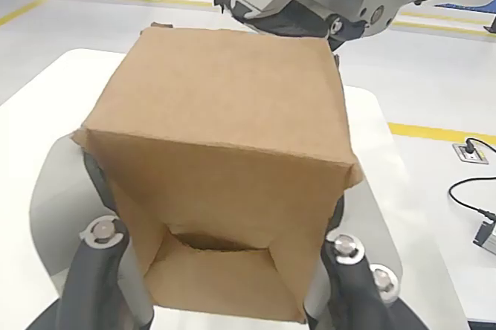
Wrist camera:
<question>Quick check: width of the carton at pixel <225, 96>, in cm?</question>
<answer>roughly 7.8 cm</answer>
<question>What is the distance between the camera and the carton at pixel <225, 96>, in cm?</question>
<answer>11.4 cm.</answer>
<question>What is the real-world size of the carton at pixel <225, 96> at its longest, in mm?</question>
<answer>Roughly 111 mm.</answer>
